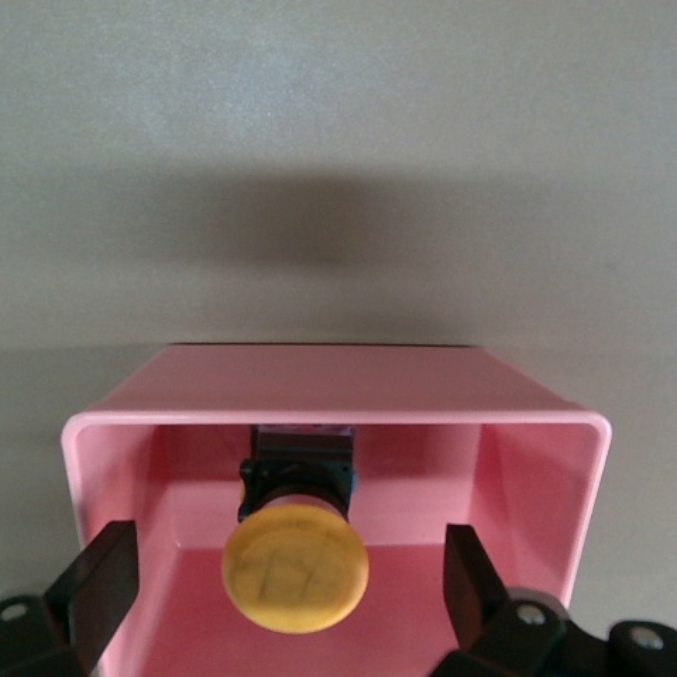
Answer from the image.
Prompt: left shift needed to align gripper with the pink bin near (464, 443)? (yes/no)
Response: no

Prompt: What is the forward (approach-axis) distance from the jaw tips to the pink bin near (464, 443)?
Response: Roughly 0.060 meters ahead of the tips.

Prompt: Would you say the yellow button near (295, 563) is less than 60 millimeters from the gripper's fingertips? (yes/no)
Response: yes

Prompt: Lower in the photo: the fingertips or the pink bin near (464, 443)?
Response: The fingertips are lower in the photo.

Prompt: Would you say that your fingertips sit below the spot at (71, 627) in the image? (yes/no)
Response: No.

